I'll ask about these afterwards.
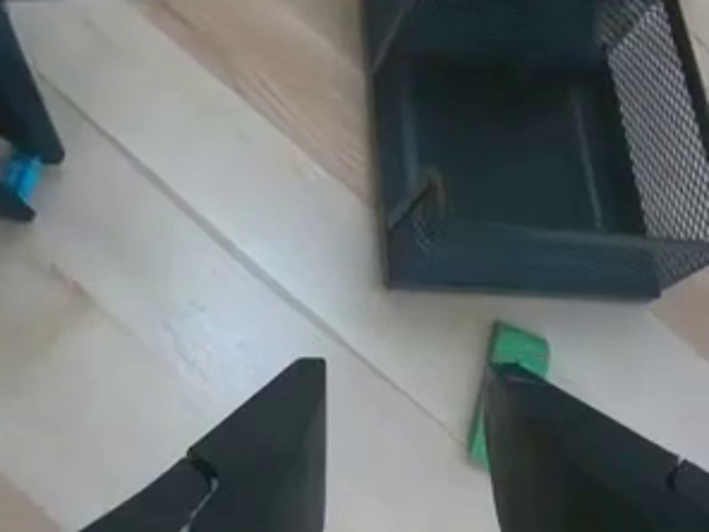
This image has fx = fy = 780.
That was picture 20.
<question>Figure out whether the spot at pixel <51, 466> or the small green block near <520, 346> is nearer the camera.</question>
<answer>the spot at pixel <51, 466></answer>
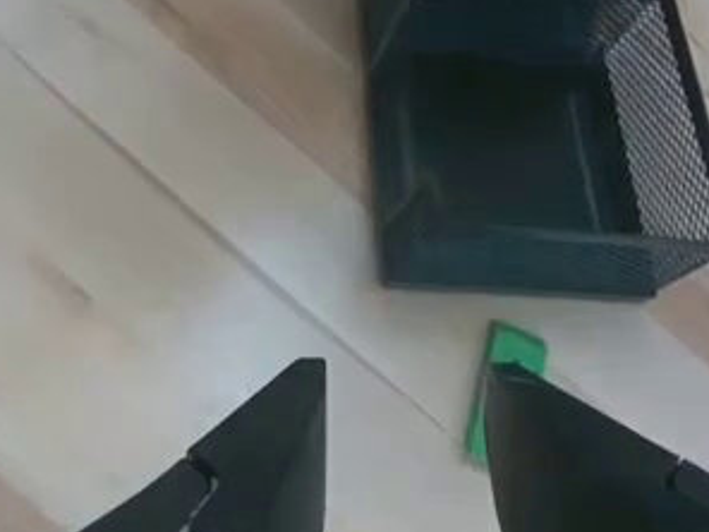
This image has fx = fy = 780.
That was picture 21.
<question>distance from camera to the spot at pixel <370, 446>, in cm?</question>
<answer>24.1 cm</answer>
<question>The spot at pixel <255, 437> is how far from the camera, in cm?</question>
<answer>7.8 cm</answer>
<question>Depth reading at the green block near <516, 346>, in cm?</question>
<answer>26.5 cm</answer>
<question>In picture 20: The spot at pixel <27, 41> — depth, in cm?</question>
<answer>26.1 cm</answer>
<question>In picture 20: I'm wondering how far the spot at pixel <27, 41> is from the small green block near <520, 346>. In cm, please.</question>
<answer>19.7 cm</answer>
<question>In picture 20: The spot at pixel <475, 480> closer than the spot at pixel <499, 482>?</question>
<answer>no</answer>
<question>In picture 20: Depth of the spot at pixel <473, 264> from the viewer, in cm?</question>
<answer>24.8 cm</answer>
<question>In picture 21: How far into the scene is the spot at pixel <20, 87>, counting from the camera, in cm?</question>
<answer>25.3 cm</answer>
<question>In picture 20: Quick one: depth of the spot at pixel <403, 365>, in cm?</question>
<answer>25.4 cm</answer>
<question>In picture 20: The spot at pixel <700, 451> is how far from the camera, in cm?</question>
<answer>27.2 cm</answer>
